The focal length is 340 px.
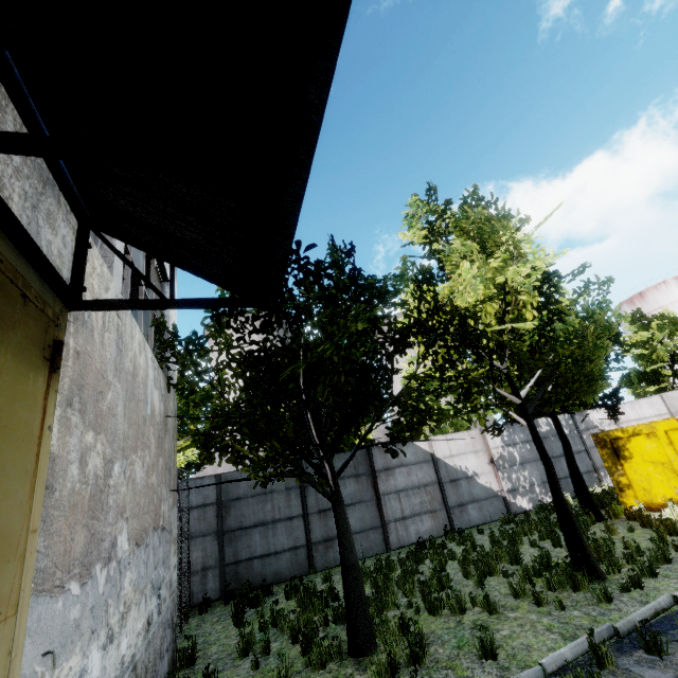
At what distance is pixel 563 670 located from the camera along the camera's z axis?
14.6ft

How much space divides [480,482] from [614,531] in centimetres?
566

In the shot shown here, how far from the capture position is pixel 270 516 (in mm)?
11898

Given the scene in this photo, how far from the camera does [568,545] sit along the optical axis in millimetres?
7199

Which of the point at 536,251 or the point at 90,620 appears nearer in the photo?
the point at 90,620

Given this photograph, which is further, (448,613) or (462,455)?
(462,455)

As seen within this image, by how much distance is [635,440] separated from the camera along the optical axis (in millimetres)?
11195

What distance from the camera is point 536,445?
781 centimetres

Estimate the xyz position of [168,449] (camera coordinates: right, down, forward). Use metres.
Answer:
(-3.51, 2.29, 7.00)

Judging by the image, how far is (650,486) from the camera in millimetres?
10844

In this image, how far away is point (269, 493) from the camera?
39.9 ft

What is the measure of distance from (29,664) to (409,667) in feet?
17.5

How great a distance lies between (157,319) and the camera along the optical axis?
690 cm

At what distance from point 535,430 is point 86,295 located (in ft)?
28.7

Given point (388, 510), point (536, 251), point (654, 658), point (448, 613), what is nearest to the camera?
point (654, 658)

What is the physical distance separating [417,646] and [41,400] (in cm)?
641

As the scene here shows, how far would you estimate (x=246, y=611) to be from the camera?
8.78 metres

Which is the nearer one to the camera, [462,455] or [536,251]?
[536,251]

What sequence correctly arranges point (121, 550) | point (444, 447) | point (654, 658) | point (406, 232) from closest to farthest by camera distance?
point (121, 550) → point (654, 658) → point (406, 232) → point (444, 447)

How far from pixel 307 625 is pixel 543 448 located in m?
6.48

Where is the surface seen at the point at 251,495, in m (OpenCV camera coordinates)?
(-3.09, 5.52, 11.97)

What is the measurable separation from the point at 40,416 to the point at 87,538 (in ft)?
4.45

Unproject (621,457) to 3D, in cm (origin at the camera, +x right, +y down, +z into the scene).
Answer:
(967, 405, 1162)
